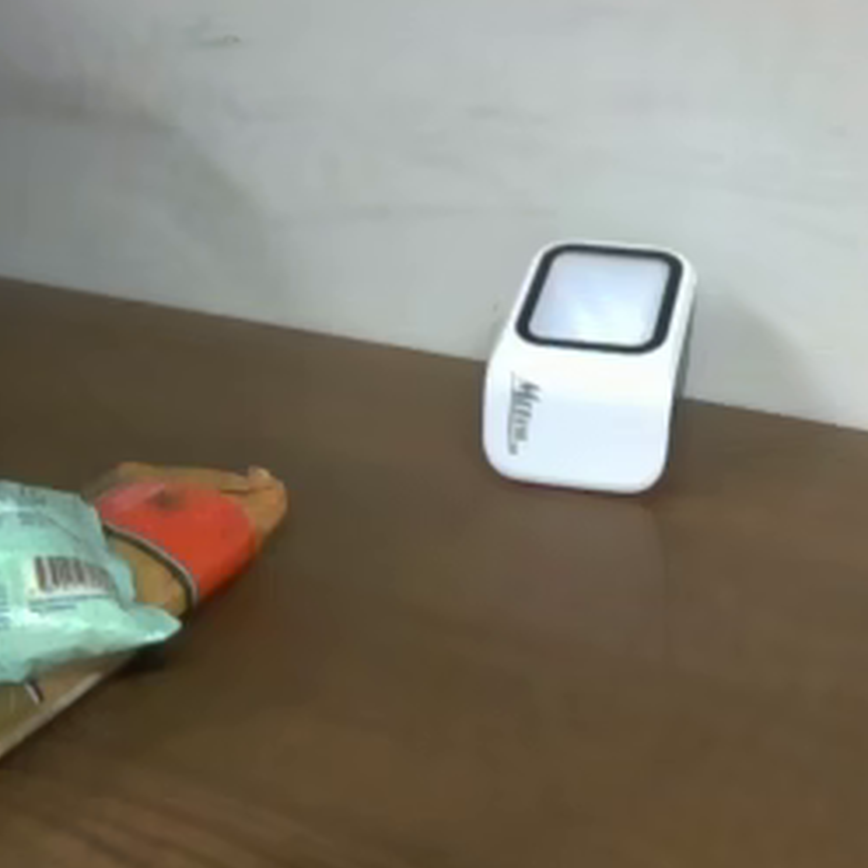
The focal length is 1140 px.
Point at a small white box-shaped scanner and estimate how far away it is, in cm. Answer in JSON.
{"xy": [586, 369], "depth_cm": 53.2}
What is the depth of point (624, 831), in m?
0.351
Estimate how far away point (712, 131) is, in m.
0.594
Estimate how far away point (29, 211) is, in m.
0.796
